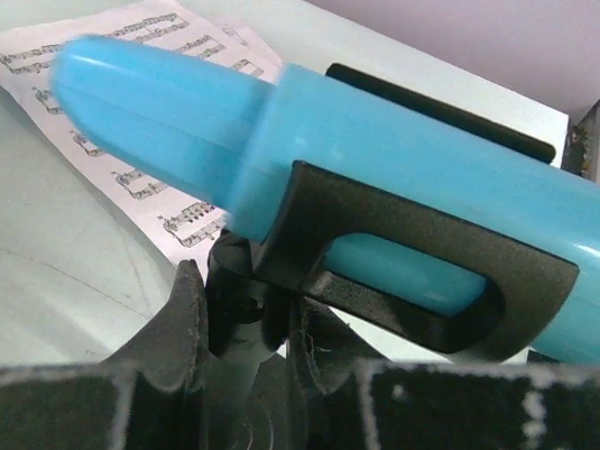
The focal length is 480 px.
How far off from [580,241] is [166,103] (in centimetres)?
7.0

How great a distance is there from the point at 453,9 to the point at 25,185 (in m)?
0.473

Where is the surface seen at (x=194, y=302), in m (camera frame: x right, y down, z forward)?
(-0.023, 0.017, 0.105)

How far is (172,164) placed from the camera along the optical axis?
0.080 meters

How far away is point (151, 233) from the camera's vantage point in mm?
303

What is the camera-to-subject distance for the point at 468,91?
505 millimetres

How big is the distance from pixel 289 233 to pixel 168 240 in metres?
0.240

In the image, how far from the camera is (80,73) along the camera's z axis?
0.076 metres

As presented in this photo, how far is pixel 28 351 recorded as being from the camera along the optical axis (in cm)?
24.2

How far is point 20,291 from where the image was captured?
261 mm

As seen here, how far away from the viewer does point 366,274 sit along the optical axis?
0.285 feet

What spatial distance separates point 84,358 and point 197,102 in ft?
0.707

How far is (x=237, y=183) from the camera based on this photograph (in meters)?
0.079

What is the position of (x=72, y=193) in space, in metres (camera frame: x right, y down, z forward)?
(-0.153, -0.021, 0.312)

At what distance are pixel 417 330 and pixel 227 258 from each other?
1.62 inches

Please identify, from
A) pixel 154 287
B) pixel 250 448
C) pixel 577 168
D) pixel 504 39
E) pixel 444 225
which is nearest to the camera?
pixel 444 225

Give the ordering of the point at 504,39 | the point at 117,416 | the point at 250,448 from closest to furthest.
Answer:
the point at 117,416
the point at 250,448
the point at 504,39

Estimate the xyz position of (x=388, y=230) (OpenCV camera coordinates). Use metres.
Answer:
(0.014, 0.001, 0.077)

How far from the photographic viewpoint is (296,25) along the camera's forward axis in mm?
522

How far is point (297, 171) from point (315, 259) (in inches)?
0.65

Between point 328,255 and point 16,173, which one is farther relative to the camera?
point 16,173

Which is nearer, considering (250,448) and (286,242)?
(286,242)
